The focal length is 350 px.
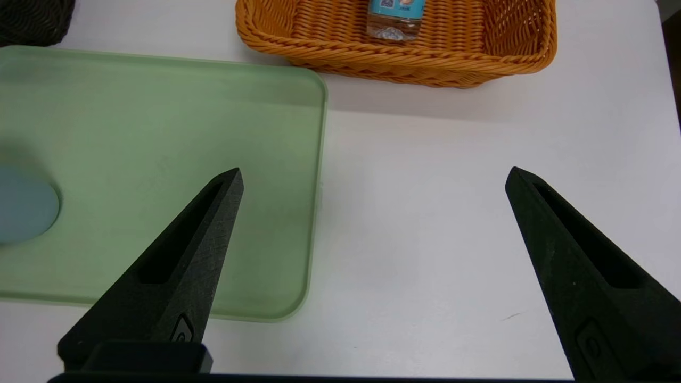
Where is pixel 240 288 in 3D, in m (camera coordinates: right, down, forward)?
(-0.096, 0.093, 0.333)

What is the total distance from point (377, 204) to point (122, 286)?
300mm

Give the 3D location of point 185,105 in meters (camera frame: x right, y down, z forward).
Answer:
(-0.172, -0.095, 0.383)

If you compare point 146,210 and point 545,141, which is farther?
point 545,141

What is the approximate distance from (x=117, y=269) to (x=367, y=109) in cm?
30.4

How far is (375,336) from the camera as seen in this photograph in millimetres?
324

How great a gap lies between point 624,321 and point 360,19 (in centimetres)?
41.2

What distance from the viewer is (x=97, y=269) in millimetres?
336

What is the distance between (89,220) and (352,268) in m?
0.269

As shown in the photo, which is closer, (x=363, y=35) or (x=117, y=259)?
(x=117, y=259)

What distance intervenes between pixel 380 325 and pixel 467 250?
115 mm

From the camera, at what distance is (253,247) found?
0.343 m

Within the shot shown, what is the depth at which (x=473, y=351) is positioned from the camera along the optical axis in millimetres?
321

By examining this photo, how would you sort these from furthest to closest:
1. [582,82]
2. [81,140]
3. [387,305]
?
[582,82]
[81,140]
[387,305]

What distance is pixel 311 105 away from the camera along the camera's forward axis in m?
0.385

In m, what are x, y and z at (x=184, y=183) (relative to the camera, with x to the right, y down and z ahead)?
(-0.162, -0.009, 0.360)

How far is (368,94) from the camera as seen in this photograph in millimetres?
392

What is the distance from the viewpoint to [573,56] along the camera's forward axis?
1.360ft

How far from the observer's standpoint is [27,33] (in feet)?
1.202

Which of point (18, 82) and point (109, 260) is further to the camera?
point (18, 82)

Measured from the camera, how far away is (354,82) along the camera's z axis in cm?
39.6

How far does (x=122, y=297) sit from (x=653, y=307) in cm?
10.4

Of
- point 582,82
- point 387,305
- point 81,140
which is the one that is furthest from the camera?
point 582,82
